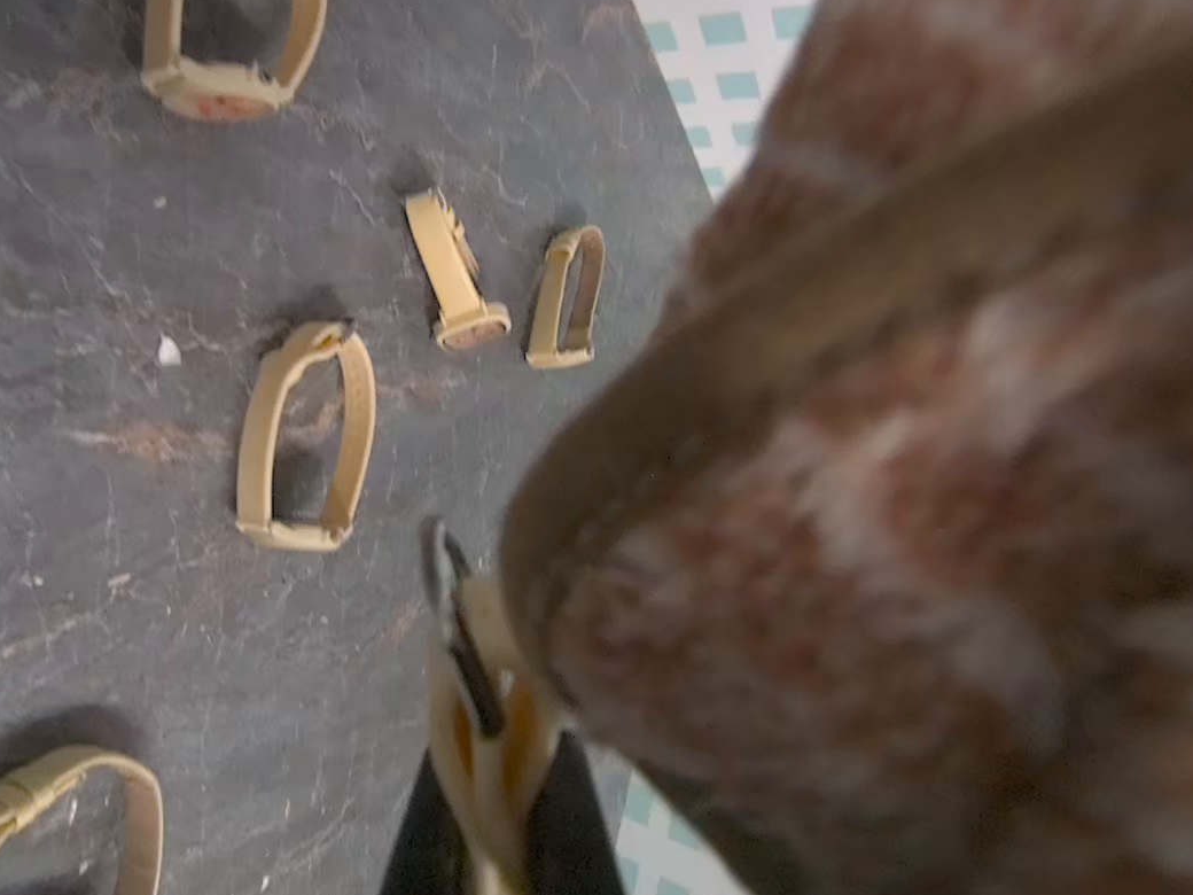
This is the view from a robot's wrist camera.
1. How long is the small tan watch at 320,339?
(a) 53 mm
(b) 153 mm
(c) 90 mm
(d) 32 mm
c
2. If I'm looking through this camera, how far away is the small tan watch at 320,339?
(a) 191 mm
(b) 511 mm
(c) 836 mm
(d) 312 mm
d
